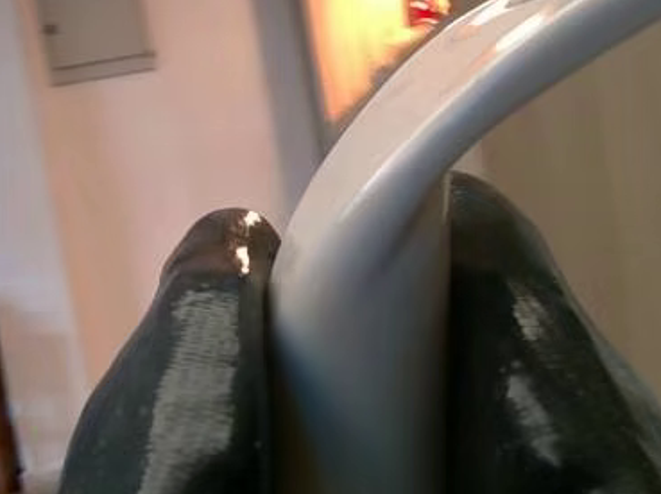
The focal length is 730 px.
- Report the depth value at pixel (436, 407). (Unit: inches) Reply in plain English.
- The distance from the camera to pixel (436, 407) is 2.8 in.
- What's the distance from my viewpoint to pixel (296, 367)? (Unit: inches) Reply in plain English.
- The range from the camera to pixel (296, 367) is 2.7 in.
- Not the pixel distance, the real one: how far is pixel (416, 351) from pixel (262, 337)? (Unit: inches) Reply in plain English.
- The distance from pixel (416, 351) to pixel (262, 337) is 0.6 in.
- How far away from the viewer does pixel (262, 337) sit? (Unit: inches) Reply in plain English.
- The range from the camera to pixel (262, 337) is 2.7 in.
